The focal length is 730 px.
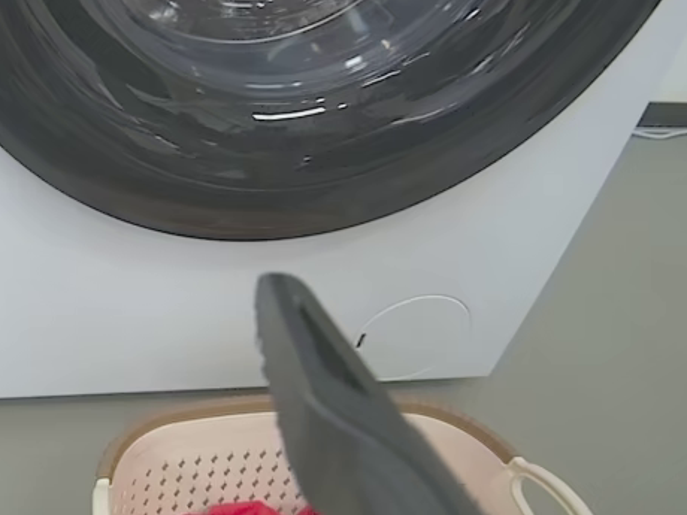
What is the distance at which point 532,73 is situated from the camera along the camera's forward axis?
594mm

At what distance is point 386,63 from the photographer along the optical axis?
23.01 inches

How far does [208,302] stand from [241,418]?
5.87 inches

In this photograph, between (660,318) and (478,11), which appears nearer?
(478,11)

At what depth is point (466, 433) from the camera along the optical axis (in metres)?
0.604

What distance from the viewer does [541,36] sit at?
578 mm

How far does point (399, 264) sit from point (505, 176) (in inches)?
4.67

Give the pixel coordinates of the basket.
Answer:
(566, 508)

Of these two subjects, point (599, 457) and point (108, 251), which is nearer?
point (108, 251)

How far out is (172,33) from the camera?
1.685 ft

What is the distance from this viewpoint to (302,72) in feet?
1.853

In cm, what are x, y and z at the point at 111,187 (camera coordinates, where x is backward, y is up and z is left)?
(-52.2, 5.2, 16.9)

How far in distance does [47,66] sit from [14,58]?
0.076 ft

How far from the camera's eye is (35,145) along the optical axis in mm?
485

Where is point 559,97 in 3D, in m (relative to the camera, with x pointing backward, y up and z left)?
(-0.613, 0.121, -0.155)

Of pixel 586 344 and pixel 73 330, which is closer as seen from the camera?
pixel 73 330

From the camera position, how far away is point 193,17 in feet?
1.705

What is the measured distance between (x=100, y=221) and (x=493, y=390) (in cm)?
53.5
